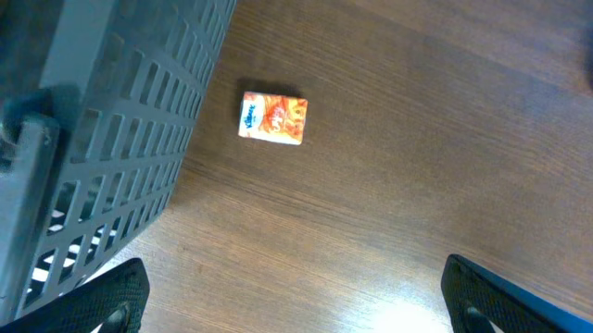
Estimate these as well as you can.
the small orange box @ 273,117 depth (from camera) (cm):
35
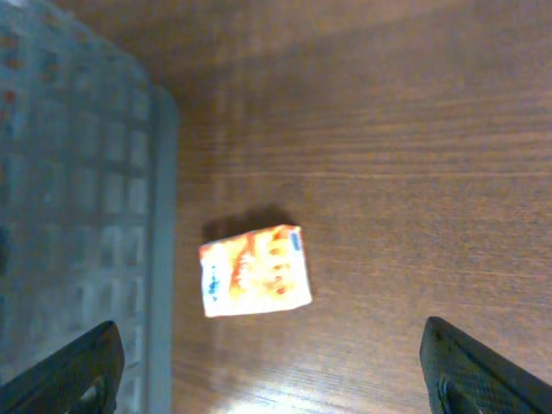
the brown wooden table @ 458,150 depth (from camera) (cm):
21
